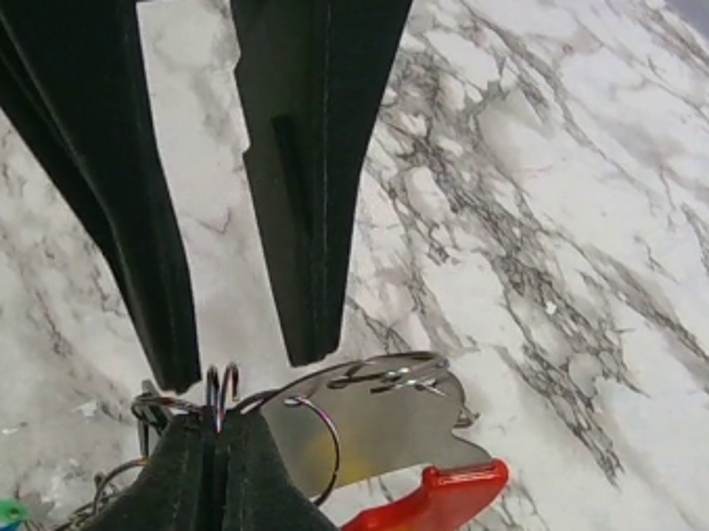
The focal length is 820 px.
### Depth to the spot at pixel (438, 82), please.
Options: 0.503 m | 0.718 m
0.503 m

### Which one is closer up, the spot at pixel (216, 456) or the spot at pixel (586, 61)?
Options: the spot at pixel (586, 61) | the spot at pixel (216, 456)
the spot at pixel (216, 456)

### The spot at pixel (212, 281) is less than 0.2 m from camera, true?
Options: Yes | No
No

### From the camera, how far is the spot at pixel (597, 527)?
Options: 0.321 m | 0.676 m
0.321 m

